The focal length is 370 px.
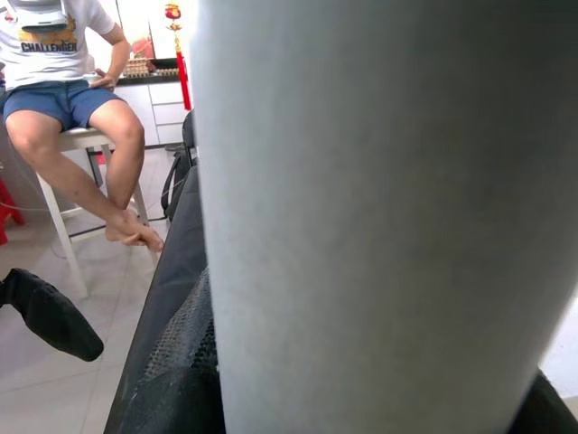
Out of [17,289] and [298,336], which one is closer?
[298,336]

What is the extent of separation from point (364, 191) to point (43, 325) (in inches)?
9.83

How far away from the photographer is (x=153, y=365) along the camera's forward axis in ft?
0.215

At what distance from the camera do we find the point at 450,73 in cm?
3.8

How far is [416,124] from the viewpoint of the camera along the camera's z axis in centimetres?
4.1

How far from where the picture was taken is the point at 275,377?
6.0cm

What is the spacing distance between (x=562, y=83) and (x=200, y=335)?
64 mm

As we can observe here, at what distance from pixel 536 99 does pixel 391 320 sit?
3.2 centimetres

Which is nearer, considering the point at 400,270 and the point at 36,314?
the point at 400,270

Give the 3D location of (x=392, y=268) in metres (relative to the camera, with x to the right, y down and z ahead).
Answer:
(0.014, 0.007, 0.049)

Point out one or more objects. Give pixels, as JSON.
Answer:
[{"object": "seated person", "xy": [64, 81]}]

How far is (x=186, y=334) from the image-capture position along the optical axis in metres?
0.067

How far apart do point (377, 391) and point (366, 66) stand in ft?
0.156

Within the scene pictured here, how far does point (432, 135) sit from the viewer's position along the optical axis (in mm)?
41

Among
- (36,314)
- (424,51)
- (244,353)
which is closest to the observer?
(424,51)

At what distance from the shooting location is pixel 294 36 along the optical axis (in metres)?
0.040

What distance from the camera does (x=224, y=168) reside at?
4.9 cm

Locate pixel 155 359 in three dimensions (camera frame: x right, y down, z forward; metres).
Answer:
(-0.024, 0.026, 0.066)
